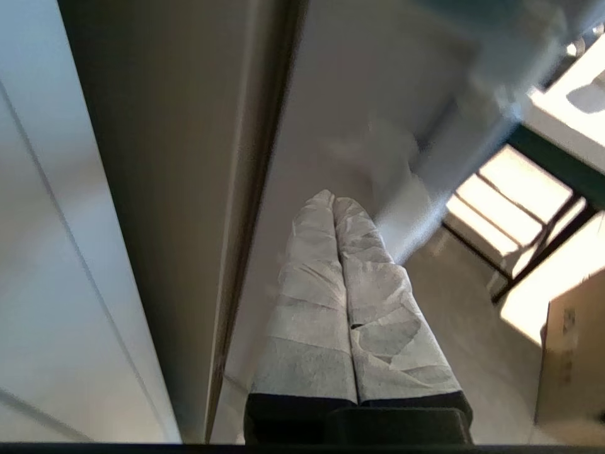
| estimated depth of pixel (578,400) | 1133 millimetres. |
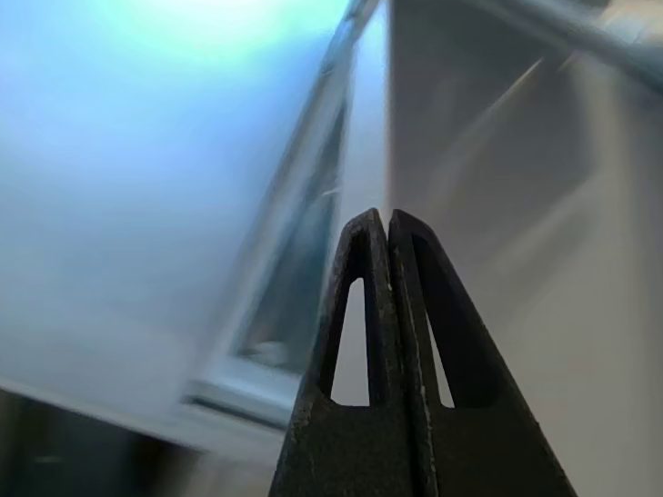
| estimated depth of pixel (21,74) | 567 millimetres. |
